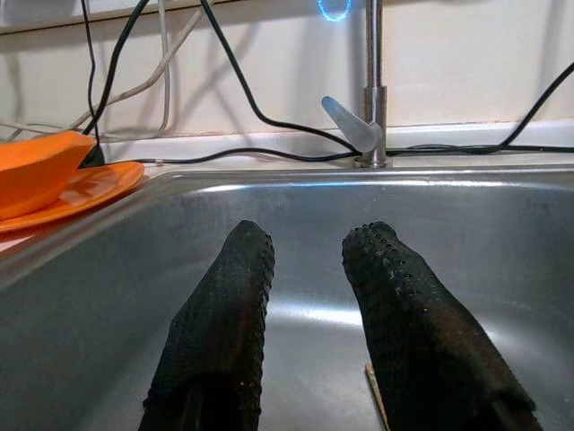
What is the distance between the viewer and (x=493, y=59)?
405mm

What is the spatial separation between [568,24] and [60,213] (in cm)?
54.2

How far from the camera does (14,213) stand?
33.7 cm

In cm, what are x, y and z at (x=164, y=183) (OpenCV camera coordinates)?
(-14.8, -3.5, 43.7)

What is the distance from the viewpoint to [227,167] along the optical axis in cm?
48.2

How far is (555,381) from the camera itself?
0.316 meters

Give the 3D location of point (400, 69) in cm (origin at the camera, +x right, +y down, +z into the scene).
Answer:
(13.8, -17.2, 43.0)

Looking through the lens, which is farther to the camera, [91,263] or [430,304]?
[91,263]

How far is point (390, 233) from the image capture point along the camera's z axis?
90 millimetres

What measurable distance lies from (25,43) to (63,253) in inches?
16.74

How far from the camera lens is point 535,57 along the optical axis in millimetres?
397

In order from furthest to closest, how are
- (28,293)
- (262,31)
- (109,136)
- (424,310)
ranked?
(109,136)
(262,31)
(28,293)
(424,310)

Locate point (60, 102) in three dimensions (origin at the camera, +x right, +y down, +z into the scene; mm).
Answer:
(-351, -170, 556)

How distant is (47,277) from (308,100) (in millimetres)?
350

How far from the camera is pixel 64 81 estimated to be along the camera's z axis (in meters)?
0.539

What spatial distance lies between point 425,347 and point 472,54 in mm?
445

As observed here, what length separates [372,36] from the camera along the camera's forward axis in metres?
0.363

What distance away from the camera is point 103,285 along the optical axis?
33.0cm

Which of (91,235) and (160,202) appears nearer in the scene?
(91,235)

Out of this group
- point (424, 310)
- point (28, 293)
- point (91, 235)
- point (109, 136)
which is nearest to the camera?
point (424, 310)

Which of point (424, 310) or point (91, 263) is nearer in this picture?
point (424, 310)

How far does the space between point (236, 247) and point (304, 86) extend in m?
0.418

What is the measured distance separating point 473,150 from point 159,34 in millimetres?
430
